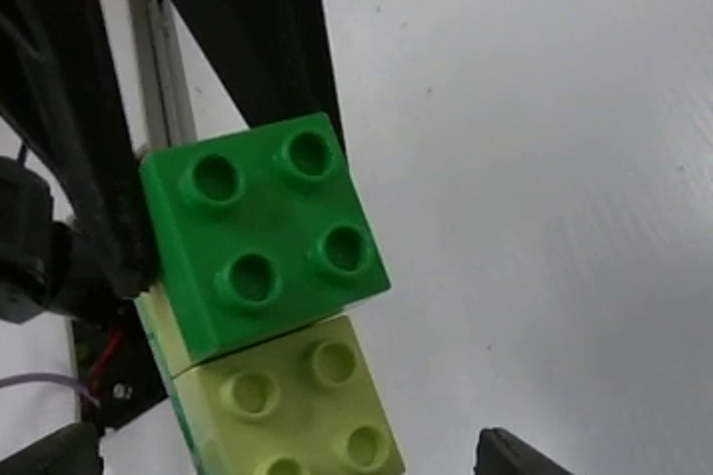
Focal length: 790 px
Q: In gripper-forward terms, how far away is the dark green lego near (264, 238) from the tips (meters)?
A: 0.009 m
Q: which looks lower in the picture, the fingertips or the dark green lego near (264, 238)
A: the fingertips
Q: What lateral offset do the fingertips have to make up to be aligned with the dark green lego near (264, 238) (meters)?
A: left: 0.002 m
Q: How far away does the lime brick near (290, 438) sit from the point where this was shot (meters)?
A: 0.128 m
